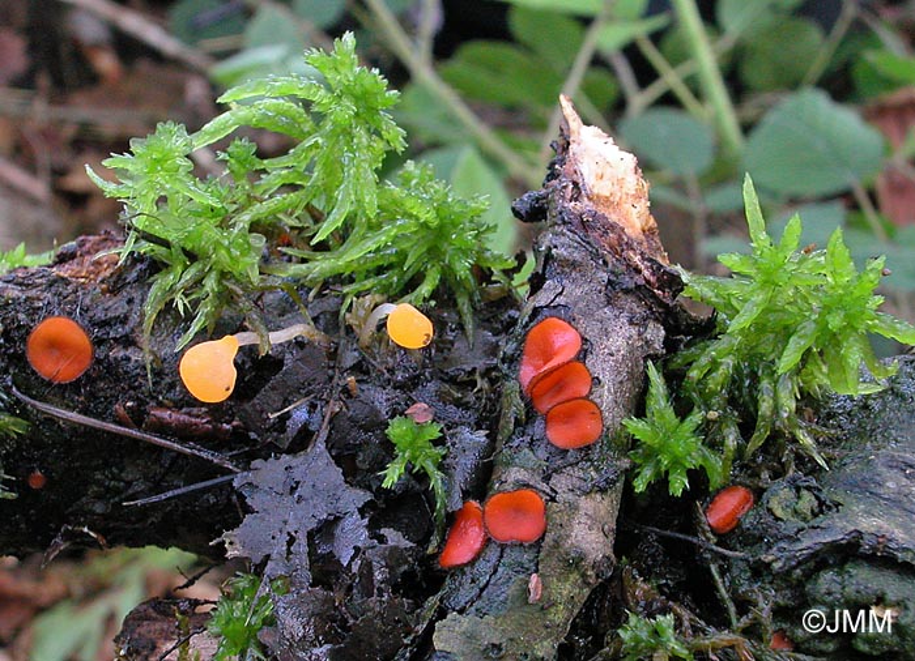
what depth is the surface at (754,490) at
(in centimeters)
12.0cm

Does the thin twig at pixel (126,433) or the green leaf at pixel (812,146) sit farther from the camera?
the green leaf

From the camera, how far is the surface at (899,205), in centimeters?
27.9cm

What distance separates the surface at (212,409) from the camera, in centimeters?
12.5cm

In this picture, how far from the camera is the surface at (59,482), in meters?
0.129m

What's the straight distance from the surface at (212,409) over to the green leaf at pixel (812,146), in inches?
5.8in

